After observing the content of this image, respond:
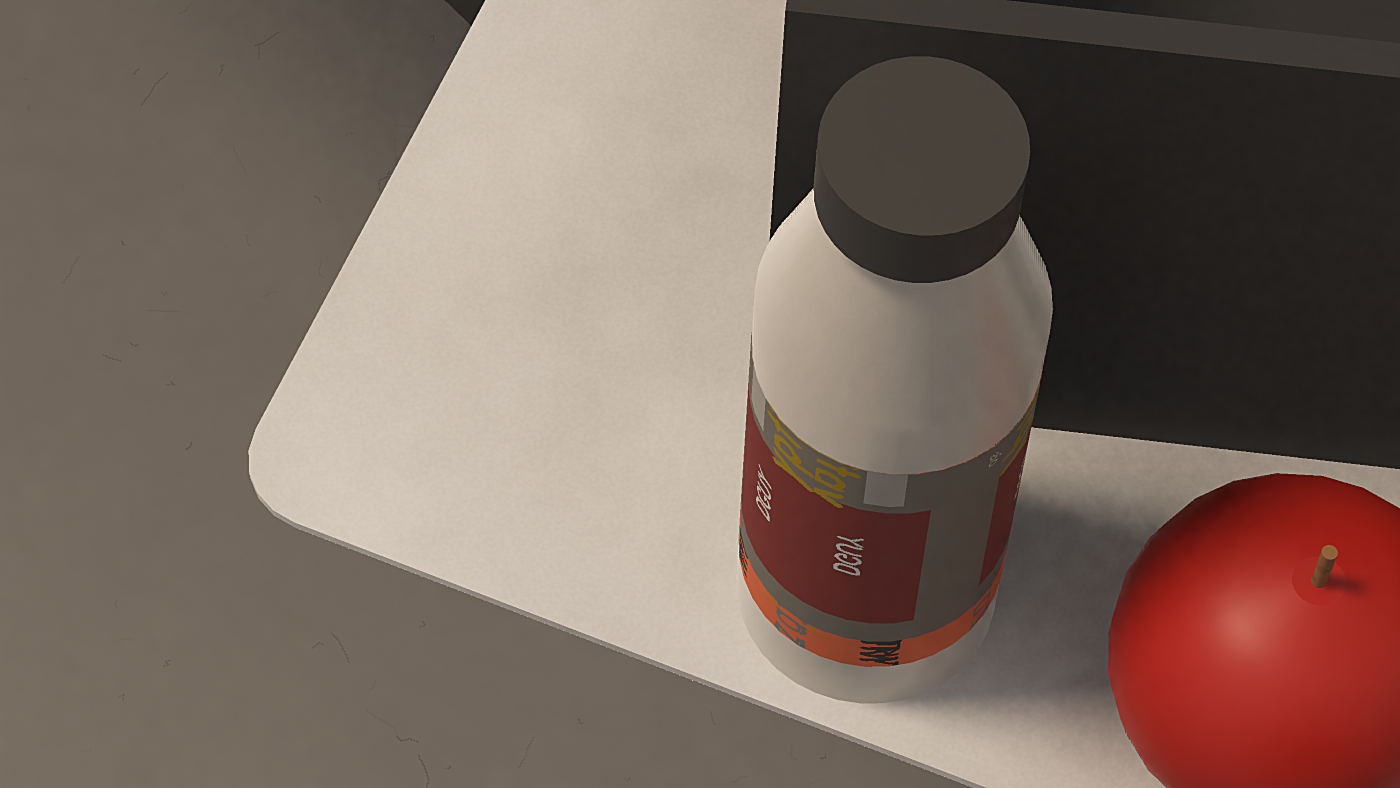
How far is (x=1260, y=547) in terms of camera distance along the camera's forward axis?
60.4 cm

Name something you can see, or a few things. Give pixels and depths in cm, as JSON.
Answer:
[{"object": "bottle", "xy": [892, 387], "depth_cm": 55.8}]

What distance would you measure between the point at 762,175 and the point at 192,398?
0.776 metres

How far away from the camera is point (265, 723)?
4.538 ft

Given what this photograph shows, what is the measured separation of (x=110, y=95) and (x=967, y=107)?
3.327 ft

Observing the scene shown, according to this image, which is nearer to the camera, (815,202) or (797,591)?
(815,202)

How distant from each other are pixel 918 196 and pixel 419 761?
87.0cm

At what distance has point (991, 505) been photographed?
599 millimetres

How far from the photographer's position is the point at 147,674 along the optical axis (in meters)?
1.392

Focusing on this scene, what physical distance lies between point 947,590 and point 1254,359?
0.072 m

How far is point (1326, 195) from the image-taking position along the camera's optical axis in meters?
0.599

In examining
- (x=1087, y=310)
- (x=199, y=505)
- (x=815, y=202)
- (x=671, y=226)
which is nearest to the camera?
(x=815, y=202)

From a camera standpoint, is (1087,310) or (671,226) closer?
(1087,310)

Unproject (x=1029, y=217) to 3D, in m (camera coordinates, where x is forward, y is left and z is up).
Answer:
(0.615, -0.053, 0.029)

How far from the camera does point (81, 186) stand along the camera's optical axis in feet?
4.898

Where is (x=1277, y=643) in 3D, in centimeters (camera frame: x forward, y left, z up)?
(59.7, -9.0, -3.9)

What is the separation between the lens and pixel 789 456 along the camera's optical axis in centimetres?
58.6

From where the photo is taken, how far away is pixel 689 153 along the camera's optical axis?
702 millimetres
